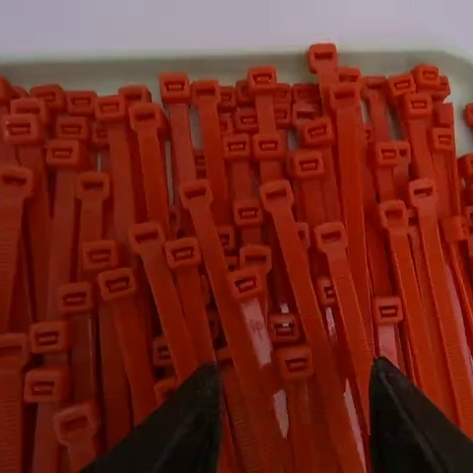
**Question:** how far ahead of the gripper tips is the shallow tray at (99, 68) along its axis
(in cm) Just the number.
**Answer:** 6.4

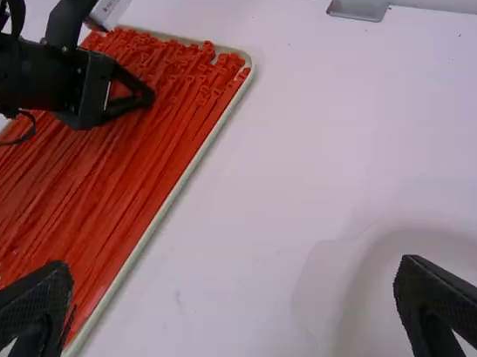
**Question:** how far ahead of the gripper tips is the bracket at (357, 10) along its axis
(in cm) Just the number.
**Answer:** 36.4

